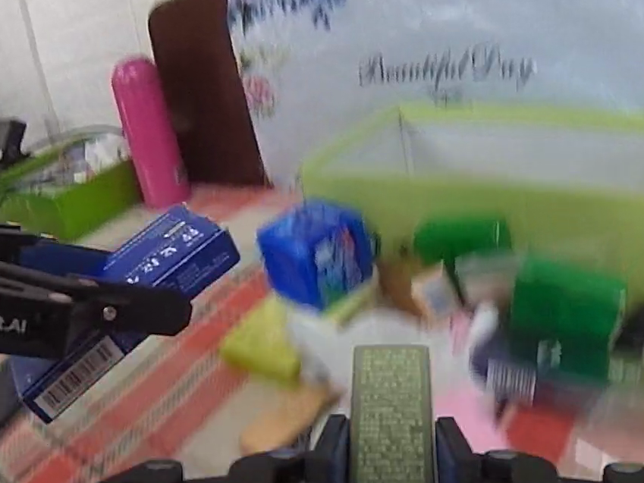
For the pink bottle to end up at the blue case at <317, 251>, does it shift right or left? Right.
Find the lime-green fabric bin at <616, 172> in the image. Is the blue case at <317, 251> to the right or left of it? Left.
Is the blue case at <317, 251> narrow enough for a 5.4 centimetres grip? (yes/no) No.
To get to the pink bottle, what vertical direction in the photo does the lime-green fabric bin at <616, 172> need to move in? Up.
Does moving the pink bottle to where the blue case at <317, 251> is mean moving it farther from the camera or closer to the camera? Closer.
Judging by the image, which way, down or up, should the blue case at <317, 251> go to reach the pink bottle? Up.
